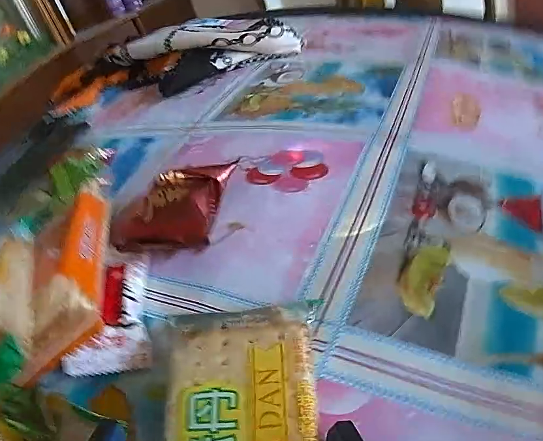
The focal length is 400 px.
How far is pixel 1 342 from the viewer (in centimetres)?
10.6

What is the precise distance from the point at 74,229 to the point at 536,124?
0.29m

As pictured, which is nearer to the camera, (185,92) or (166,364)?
(166,364)

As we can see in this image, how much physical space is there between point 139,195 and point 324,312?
15.0 cm

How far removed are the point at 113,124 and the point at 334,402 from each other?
32.9 centimetres

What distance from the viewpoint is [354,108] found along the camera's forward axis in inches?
10.74

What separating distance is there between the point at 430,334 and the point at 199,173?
0.13m

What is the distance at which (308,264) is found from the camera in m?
0.17

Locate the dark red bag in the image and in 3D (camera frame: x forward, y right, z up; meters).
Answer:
(175, 208), at (0.178, -0.042, 0.006)

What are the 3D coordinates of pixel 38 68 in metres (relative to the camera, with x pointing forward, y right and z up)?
(1.075, -0.709, 0.539)

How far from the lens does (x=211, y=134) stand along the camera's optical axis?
285 millimetres

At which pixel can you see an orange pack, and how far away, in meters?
(74, 270), 0.146 meters

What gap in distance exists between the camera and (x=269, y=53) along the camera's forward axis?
38.0 centimetres

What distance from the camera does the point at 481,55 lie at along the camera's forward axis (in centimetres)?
33.2

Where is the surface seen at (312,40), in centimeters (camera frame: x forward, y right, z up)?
(42.0, 4.9, 20.6)

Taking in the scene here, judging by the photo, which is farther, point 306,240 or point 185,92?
point 185,92

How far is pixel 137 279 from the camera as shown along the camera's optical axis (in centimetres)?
17.6

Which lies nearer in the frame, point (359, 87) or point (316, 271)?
point (316, 271)

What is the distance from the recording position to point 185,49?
0.39 m
